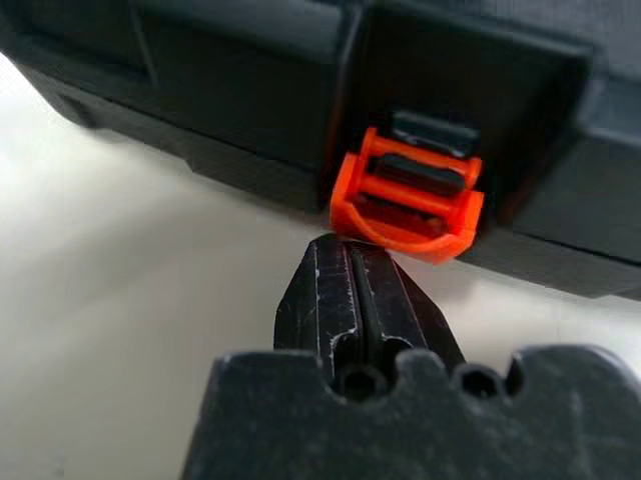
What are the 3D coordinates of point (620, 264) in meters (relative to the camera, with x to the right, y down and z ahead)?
(0.060, 0.005, 0.076)

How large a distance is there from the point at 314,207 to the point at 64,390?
0.07 m

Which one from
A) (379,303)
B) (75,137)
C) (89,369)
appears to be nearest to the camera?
(379,303)

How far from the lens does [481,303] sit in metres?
0.10

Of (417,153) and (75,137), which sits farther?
(75,137)

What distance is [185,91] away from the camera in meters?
0.07

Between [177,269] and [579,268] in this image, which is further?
[177,269]

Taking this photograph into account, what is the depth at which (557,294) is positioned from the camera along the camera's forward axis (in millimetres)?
100

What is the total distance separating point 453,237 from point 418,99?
0.03m

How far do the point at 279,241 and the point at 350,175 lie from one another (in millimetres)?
33

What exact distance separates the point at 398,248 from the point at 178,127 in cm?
5.5

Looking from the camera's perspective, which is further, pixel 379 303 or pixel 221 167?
pixel 221 167

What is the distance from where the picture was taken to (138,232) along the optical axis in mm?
109

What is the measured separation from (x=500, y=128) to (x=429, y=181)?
0.01m

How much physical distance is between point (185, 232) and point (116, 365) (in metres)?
0.04

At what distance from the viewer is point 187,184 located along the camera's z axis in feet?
0.38

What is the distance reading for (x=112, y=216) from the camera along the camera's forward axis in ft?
0.36

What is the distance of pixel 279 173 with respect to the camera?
0.288ft

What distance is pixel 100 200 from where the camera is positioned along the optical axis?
11.3cm

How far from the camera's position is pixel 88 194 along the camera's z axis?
11.4 cm

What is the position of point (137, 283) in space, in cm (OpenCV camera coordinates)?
(-4.6, 1.2, 10.2)

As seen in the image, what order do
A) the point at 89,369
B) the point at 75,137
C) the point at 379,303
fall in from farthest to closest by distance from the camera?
the point at 75,137, the point at 89,369, the point at 379,303

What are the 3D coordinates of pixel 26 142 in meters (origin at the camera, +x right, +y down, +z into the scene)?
(-0.089, -0.029, 0.120)
